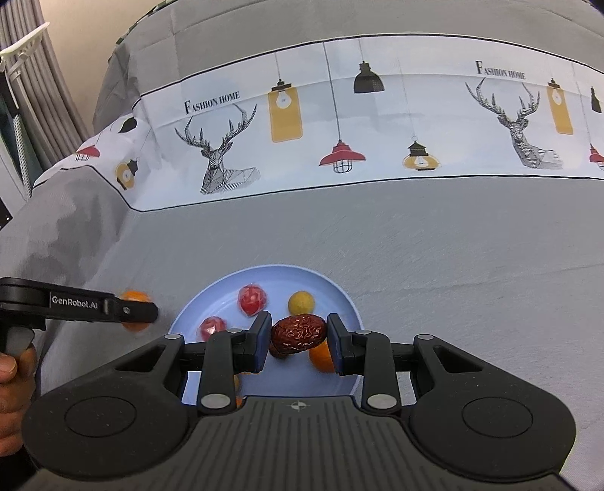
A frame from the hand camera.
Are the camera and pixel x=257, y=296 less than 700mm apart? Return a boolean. True
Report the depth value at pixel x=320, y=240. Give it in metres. 0.359m.
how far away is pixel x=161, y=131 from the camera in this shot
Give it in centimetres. 55.0cm.
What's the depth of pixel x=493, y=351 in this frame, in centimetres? 20.3cm.
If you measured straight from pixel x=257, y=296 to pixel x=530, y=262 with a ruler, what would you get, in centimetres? 32.1cm.
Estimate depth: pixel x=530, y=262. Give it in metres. 0.253m.
